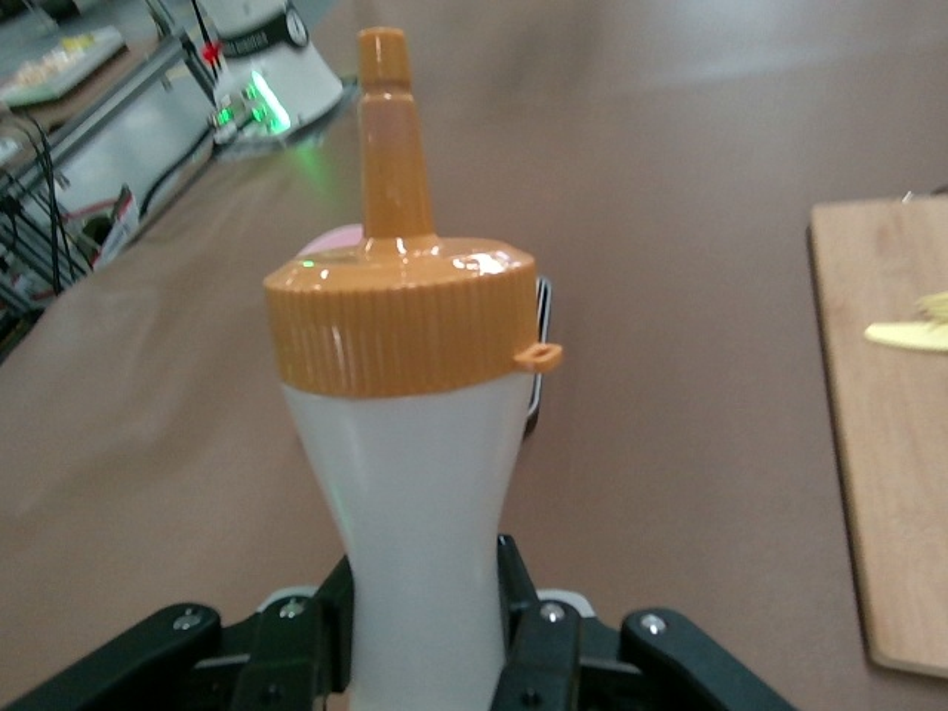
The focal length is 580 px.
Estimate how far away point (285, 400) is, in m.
0.513
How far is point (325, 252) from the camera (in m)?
0.104
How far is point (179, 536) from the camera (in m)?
0.451
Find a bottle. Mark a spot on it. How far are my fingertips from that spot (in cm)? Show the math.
Where the fingertips would meet: at (440, 566), depth ≈ 16.4 cm
Bottle: at (409, 354), depth ≈ 8.8 cm
Ahead = object depth − fingertip depth = 8.8 − 16.4 = -7.6 cm
Right of the fingertips ≈ 0.0 cm
Down from the fingertips ≈ -6.0 cm
Distance = √(ahead² + right² + down²) = √((-7.6)² + 0.0² + (-6.0)²) = 9.7 cm
